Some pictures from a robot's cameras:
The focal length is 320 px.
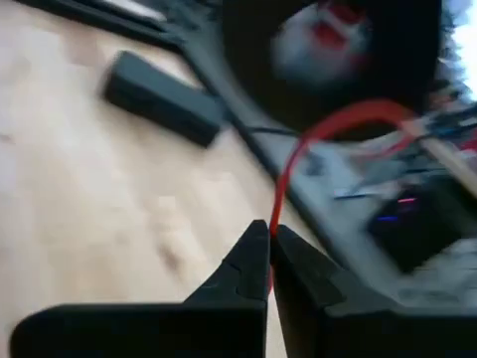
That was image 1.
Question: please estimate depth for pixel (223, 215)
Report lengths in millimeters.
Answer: Roughly 365 millimeters

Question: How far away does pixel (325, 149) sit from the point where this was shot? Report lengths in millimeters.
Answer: Roughly 3110 millimeters

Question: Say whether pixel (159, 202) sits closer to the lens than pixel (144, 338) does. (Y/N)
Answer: N

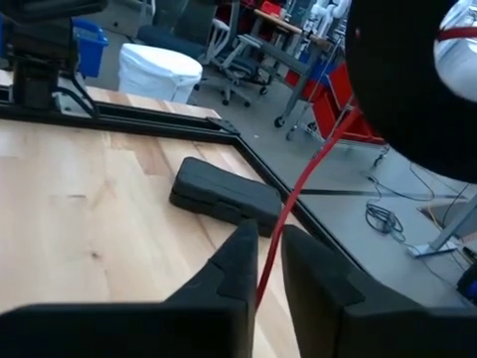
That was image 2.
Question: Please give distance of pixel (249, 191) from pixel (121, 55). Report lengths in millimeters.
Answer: Roughly 1402 millimeters

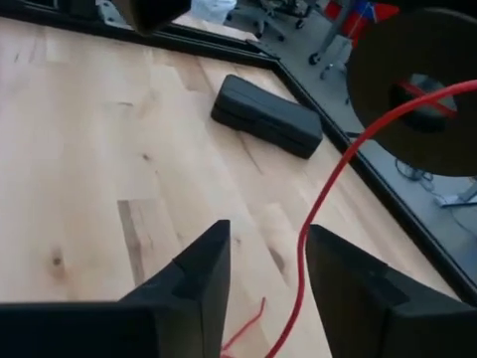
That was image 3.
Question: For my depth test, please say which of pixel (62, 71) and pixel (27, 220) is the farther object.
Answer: Pixel (62, 71)

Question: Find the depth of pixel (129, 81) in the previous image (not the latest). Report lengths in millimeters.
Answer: Roughly 1582 millimeters

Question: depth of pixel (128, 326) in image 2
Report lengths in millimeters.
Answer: Roughly 35 millimeters

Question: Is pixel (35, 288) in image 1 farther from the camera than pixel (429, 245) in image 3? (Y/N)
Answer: N

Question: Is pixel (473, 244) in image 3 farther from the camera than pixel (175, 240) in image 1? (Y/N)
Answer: Y

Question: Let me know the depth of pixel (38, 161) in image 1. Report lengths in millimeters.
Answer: Roughly 273 millimeters

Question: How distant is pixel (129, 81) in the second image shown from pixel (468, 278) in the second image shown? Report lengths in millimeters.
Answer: Roughly 2361 millimeters

